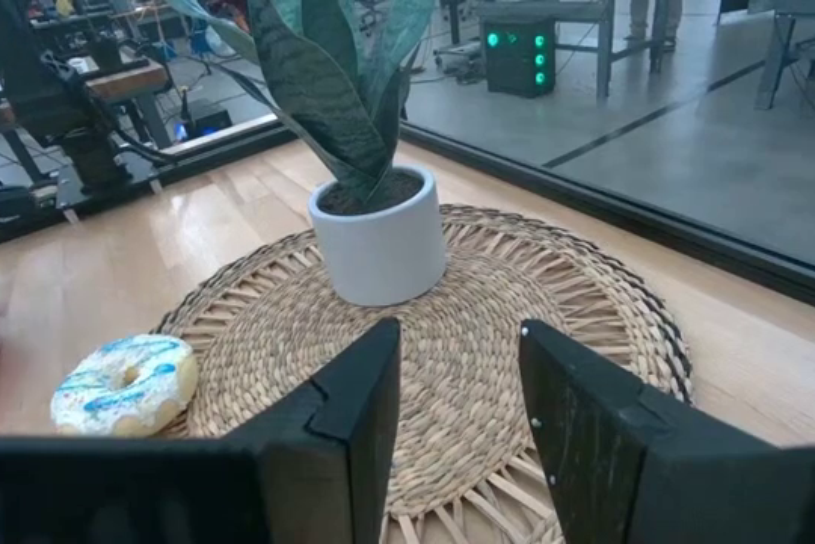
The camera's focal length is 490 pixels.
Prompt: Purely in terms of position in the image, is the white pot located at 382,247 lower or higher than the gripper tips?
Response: The white pot located at 382,247 is higher in the image.

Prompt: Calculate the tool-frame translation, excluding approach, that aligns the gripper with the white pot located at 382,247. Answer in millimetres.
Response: The gripper should go 33 mm left and 49 mm down.

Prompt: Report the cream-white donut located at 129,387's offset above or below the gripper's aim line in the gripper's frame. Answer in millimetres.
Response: It's 116 mm down in the gripper's frame.

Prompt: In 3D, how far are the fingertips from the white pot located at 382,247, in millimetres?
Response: The white pot located at 382,247 is 235 mm away.

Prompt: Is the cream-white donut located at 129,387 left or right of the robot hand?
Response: Left for the cream-white donut located at 129,387.

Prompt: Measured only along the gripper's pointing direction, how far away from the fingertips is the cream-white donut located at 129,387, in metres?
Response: 0.154 m.

